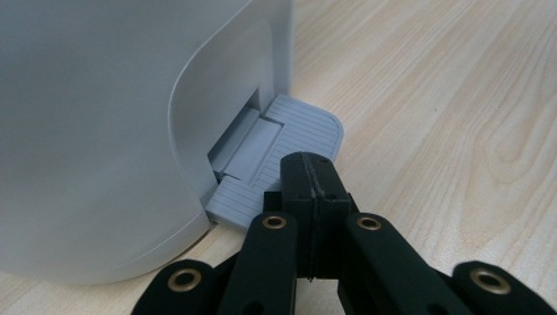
* **camera depth of the point at 15,260:** 0.078 metres
* **camera depth of the pedal @ 289,143:** 0.130 metres
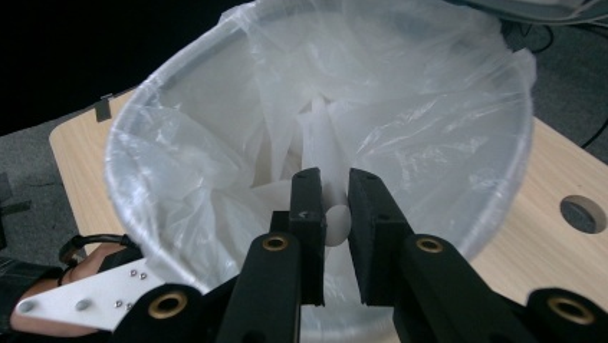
* **camera depth of the point at 555,124:** 1.239 metres
* **camera depth of the point at 472,244:** 0.114 metres
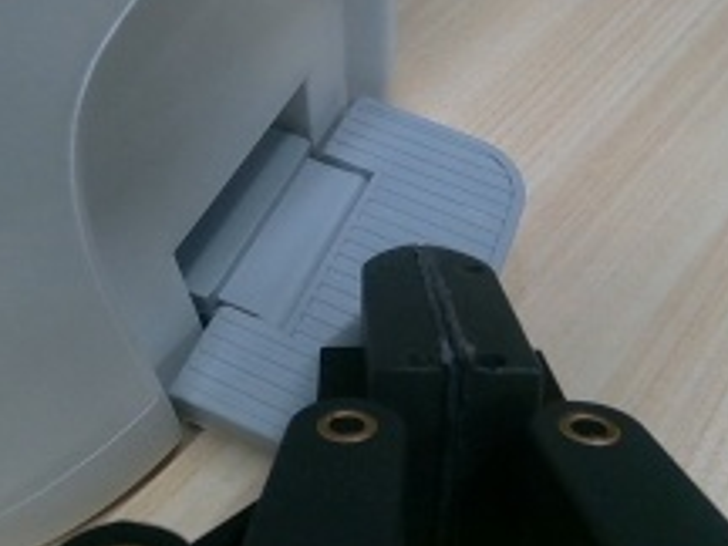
* **camera depth of the point at 503,544:** 0.079 metres
* **camera depth of the point at 210,267:** 0.123 metres
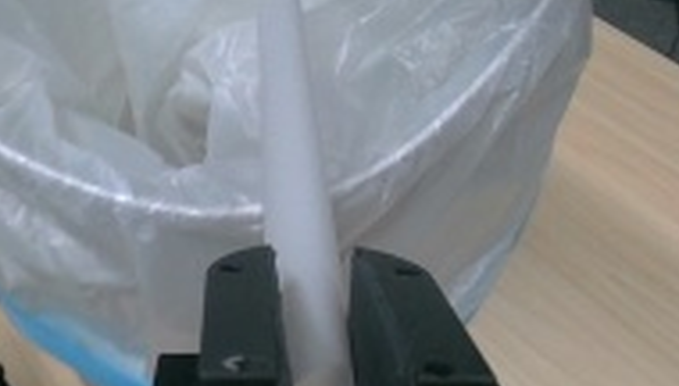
* **camera depth of the point at 537,51:** 0.214 metres
* **camera depth of the point at 577,8:** 0.229 metres
